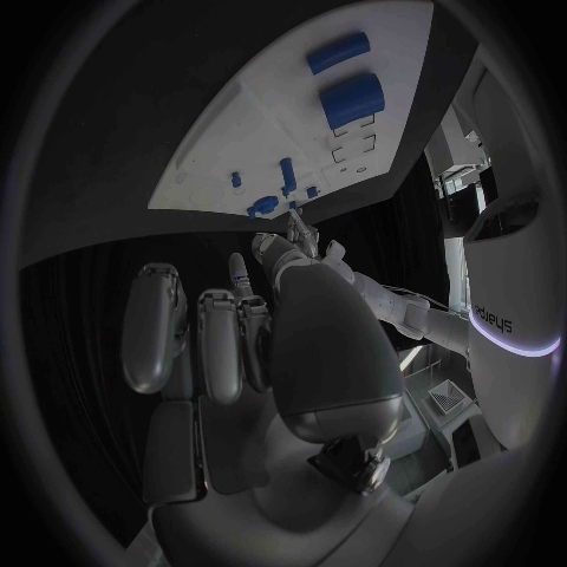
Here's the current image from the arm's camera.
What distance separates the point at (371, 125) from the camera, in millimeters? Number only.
145
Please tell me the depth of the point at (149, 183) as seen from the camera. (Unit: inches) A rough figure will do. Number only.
6
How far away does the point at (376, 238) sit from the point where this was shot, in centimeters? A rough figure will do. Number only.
117
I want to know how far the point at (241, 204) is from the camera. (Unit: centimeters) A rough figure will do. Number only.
34
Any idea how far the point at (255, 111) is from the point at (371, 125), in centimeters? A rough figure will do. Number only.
15
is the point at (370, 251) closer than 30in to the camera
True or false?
false
